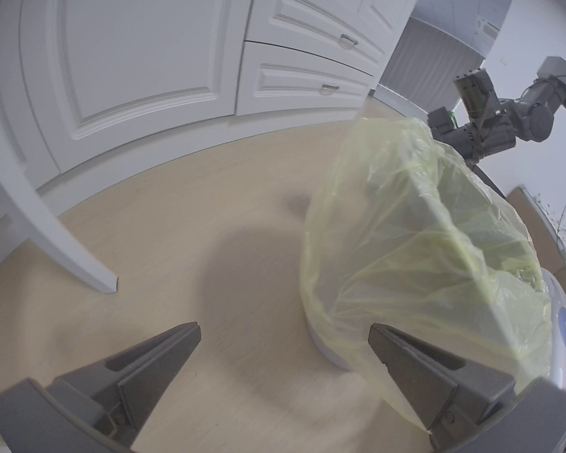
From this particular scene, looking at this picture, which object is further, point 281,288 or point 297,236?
point 297,236

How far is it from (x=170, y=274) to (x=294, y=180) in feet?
1.110

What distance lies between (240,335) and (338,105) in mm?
895

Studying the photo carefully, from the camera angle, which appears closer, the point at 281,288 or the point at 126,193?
the point at 281,288

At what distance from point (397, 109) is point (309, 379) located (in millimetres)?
2923

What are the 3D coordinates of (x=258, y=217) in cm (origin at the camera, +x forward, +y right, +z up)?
(35.9, -4.7, 1.8)

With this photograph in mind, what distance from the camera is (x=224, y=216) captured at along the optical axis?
340mm

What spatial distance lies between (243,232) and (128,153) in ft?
0.970

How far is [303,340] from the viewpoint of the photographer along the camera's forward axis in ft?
0.779

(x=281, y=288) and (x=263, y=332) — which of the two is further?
(x=281, y=288)

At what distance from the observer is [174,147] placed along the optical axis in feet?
1.248

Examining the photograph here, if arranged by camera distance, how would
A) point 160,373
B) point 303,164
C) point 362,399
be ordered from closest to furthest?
1. point 160,373
2. point 362,399
3. point 303,164

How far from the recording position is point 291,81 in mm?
465

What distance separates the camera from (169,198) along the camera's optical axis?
0.334 meters

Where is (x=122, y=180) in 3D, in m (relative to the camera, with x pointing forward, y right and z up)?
(0.328, -0.353, 0.105)

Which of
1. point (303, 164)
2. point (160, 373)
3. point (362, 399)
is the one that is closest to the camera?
point (160, 373)

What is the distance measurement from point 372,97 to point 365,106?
103.4cm

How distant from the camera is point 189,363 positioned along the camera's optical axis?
185 millimetres

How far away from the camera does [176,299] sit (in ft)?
0.759

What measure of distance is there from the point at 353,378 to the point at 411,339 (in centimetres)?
23.4

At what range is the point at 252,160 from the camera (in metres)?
0.467

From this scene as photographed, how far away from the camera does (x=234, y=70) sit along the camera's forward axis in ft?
1.100

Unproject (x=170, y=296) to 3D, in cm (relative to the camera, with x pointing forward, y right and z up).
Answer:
(23.1, -16.2, -9.8)
